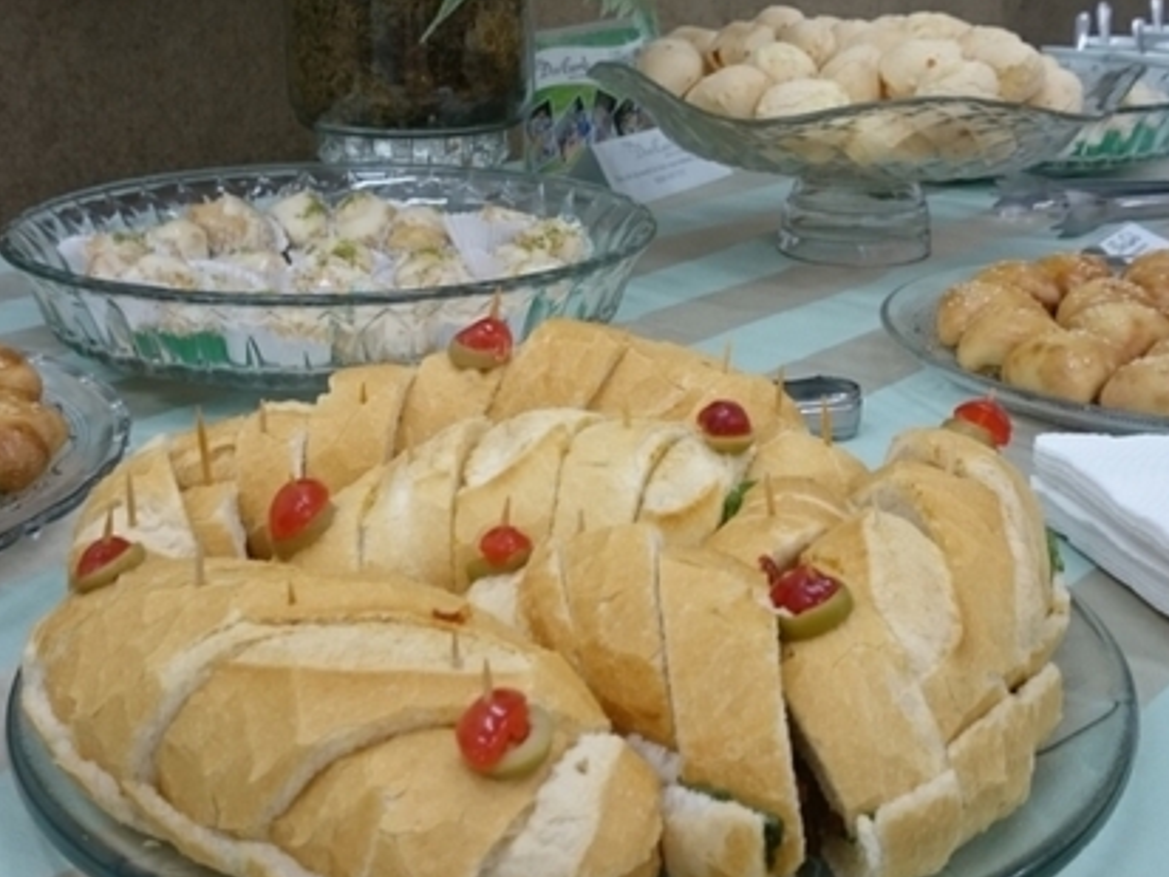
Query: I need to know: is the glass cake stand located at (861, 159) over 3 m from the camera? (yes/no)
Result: No.
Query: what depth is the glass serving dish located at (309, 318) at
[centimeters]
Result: 110.6 cm.
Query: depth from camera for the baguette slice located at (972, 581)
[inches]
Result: 33.1 in.
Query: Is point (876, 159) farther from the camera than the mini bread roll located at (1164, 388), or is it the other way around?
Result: Point (876, 159).
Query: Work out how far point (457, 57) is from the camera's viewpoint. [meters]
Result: 1.372 m.
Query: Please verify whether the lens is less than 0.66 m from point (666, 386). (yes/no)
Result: No.
